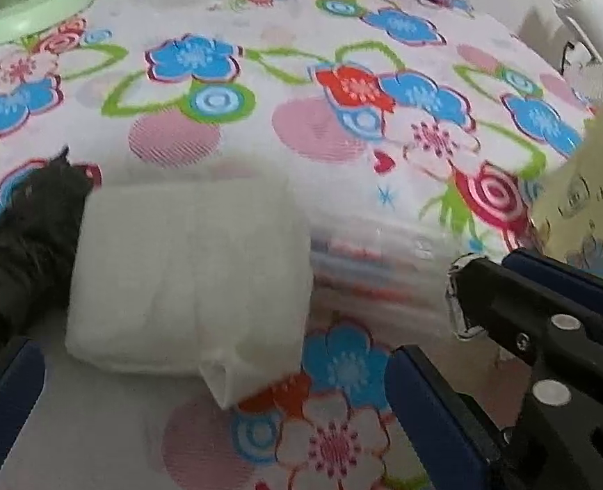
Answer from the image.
I need the actual distance from point <74, 109> to point <517, 213>, not the on-screen one.
That's roughly 28.2 cm.
In this image, is point <388, 159> over 10 cm away from the camera? Answer yes or no.
yes
Point <74, 109> is how far from the camera?
It's about 23.9 cm away.
I want the one farther from the camera, point <517, 213> or point <481, 295>.
Looks like point <517, 213>.
Can you tell how far point <467, 210> is from the camera?
The depth is 22.3 cm.
Estimate the distance that separates point <481, 295> and point <467, 210>.
Around 11.6 cm.
Depth-wise, which is further back, point <145, 323> or point <421, 190>?
Point <421, 190>.
